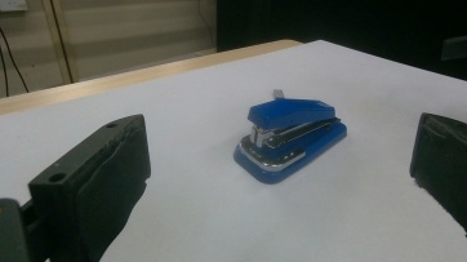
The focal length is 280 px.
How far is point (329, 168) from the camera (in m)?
0.273
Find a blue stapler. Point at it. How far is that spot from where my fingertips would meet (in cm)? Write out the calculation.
Where the fingertips would meet: pixel (274, 125), depth ≈ 11.4 cm
Blue stapler: pixel (298, 128), depth ≈ 28.4 cm
Ahead = object depth - fingertip depth = 28.4 - 11.4 = 17.0 cm
Right of the fingertips ≈ 3.9 cm
Down from the fingertips ≈ 1.4 cm
Total distance = √(ahead² + right² + down²) = √(17.0² + 3.9² + 1.4²) = 17.5 cm
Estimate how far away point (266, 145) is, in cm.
25.6
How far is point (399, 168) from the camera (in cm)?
28.1
